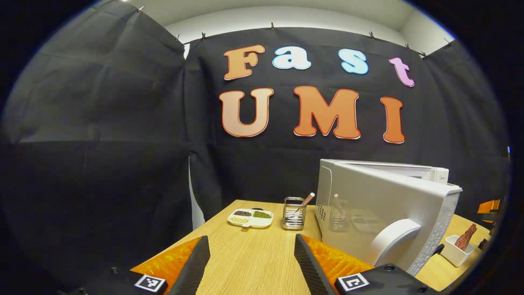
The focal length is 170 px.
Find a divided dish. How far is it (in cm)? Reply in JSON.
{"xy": [250, 217], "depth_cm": 60.7}
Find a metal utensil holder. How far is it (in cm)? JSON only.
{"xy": [294, 212], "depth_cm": 55.7}
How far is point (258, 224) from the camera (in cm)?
55.1
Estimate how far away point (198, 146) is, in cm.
103.9
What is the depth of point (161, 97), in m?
0.811
